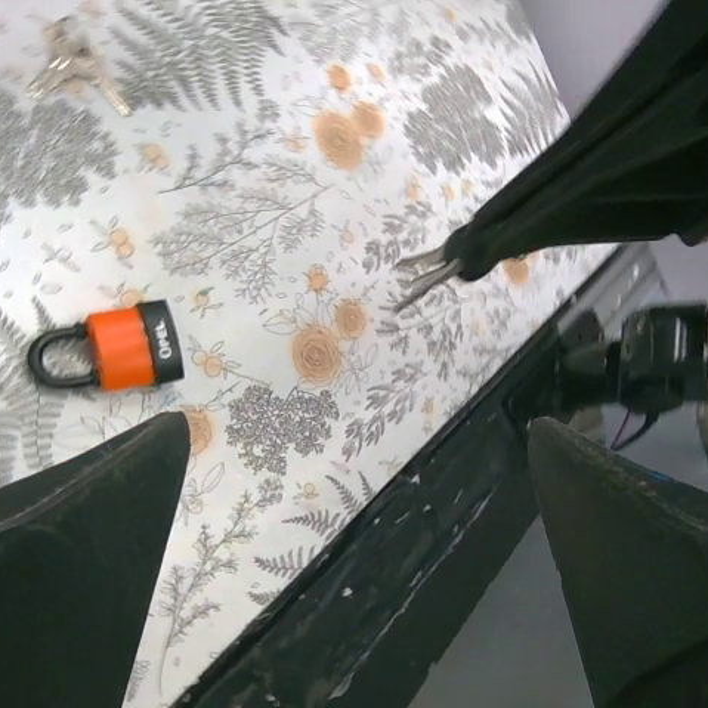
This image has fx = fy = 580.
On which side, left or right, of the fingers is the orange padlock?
To line up with the orange padlock, the gripper must shift left.
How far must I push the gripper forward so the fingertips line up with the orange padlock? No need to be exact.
The approach-axis offset between the TCP and the orange padlock is 12 centimetres.
